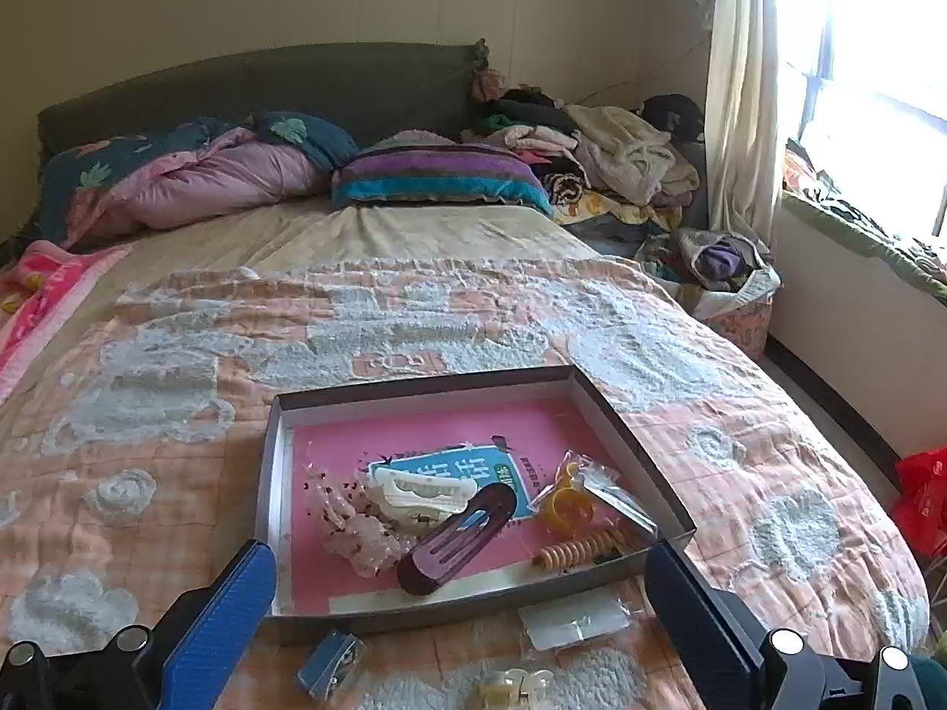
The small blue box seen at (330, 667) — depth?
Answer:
21.7 cm.
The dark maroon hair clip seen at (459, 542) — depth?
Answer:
30.7 cm.
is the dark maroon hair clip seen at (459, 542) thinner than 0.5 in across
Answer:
No.
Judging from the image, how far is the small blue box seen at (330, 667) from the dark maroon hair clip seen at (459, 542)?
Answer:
12.6 cm.
